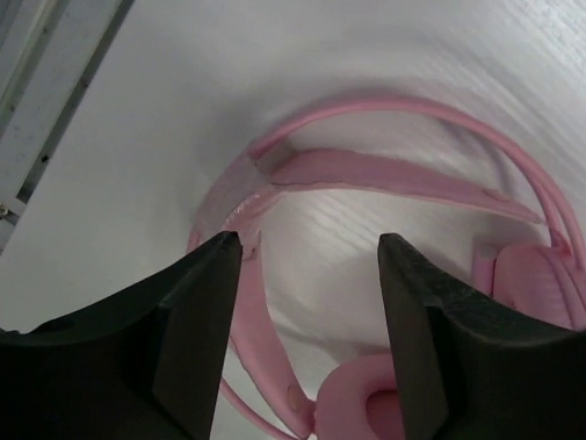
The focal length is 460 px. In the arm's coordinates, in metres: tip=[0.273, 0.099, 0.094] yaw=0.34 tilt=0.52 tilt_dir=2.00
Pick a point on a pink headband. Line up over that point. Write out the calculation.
Pink headband: pixel (268, 172)
Where the gripper would land: (317, 185)
Offset right in the image: about -0.023 m
Offset up in the image: about 0.002 m
Image right, in the arm's axes = (cos(yaw), sin(yaw)) = (cos(0.34), sin(0.34)) = (0.943, 0.333)
Image up, in the arm's axes = (-sin(yaw), cos(yaw)) = (-0.333, 0.943)
Move = offset right * image right + offset up * image up = -0.023 * (0.943, 0.333) + 0.002 * (-0.333, 0.943) = (-0.022, -0.006) m
Target = tip + move = (0.273, 0.099) + (-0.022, -0.006) = (0.251, 0.093) m
Length of the move = sqrt((-0.022)^2 + (-0.006)^2) = 0.023 m
Lined up already (within 0.02 m)? 0.023 >= 0.02, so no
